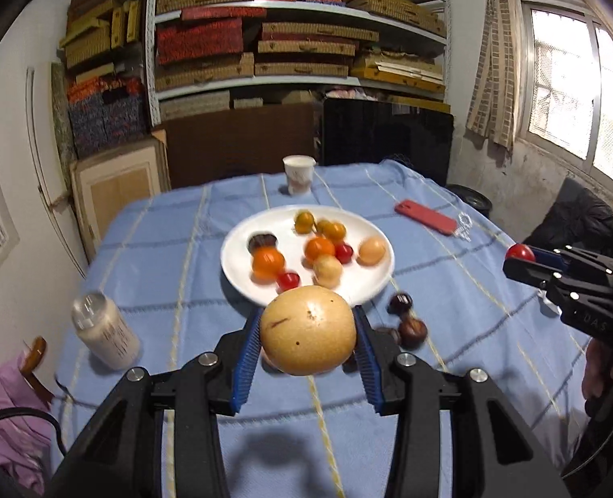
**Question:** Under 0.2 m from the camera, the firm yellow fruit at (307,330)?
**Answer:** yes

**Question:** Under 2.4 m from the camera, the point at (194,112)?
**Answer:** yes

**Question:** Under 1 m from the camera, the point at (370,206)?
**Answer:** yes

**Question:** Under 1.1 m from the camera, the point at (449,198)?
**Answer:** yes

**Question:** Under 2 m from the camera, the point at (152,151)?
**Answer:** yes

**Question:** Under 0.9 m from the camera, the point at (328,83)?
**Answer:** no

